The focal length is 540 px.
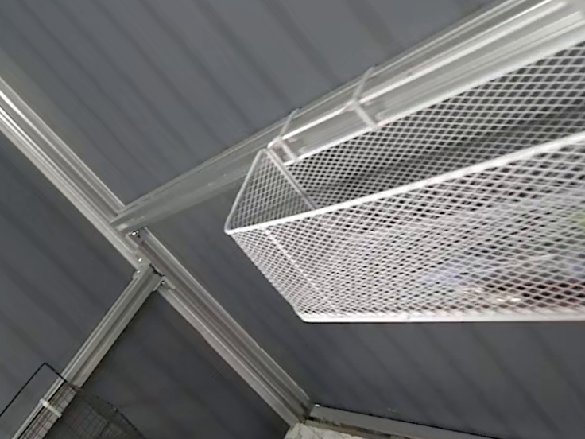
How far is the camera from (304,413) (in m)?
0.999

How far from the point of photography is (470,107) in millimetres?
402

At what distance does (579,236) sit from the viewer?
353 mm

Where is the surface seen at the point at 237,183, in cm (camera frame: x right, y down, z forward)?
(-6.4, -3.6, 58.8)

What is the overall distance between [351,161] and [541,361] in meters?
0.287

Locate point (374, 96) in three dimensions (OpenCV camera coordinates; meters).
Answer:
(0.050, -0.078, 0.419)

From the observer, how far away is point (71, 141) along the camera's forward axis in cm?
76.7

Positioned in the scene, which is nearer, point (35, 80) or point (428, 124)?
point (428, 124)

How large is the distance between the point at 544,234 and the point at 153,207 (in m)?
0.496

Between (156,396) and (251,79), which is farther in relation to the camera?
(156,396)

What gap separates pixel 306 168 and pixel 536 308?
0.224 metres

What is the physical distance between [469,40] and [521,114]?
0.054 metres

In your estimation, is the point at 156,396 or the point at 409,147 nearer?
the point at 409,147

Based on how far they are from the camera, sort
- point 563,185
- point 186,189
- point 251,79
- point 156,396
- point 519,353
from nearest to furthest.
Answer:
point 563,185
point 251,79
point 519,353
point 186,189
point 156,396

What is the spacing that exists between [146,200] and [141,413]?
33.9 cm

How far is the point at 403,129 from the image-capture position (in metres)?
0.434

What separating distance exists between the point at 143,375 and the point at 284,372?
26.3 centimetres

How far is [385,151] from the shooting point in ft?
1.500

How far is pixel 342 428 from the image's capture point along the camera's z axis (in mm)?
904

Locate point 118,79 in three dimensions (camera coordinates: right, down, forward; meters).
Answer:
(-0.199, -0.151, 0.600)

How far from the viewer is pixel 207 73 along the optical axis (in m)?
0.528

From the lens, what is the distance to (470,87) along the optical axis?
1.244 feet

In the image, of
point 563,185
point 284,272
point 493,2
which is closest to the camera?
point 563,185
